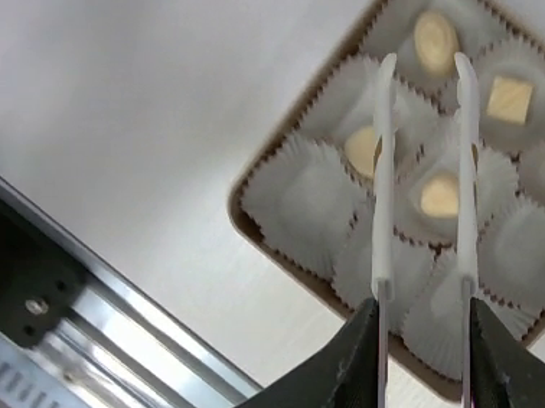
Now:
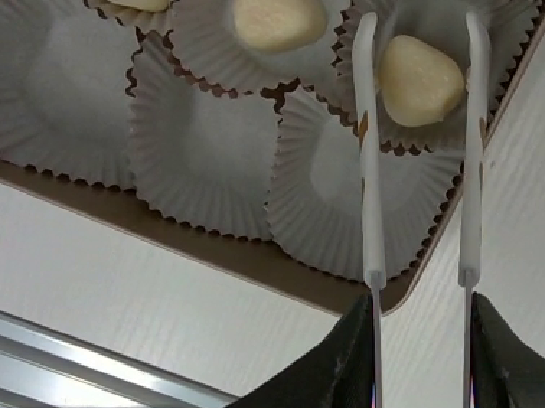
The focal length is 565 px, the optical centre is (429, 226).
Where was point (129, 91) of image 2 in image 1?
[351, 223]
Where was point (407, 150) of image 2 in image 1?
[506, 304]
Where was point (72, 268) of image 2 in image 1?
[251, 314]
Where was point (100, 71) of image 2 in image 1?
[323, 199]
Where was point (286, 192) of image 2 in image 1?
[420, 307]
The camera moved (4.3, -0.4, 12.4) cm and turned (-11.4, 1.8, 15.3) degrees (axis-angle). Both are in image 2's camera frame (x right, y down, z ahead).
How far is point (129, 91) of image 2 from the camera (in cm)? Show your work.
Match in image 1: (351, 223)
Lens distortion: small
With the camera's turn undone = (351, 223) rotated by (11.4, -1.8, -15.3) degrees = (318, 134)
Parallax in x = 318 - 129 = 189 px
Pixels from centre = 318 - 429 = -111 px
Depth = (focal length * move right - pixels from centre * move ahead) / parallax = (565 * 4.3 - (-111) * 12.4) / 189 = (2429.5 - (-1376.4)) / 189 = 3805.9 / 189 = 20.1 cm
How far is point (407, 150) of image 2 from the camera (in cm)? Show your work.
Match in image 1: (506, 304)
Lens distortion: small
With the camera's turn undone = (506, 304) rotated by (11.4, -1.8, -15.3) degrees = (491, 172)
Parallax in x = 491 - 407 = 84 px
Pixels from centre = 491 - 429 = 62 px
Depth = (focal length * move right - pixels from centre * move ahead) / parallax = (565 * 4.3 - 62 * 12.4) / 84 = (2429.5 - 768.8) / 84 = 1660.7 / 84 = 19.8 cm
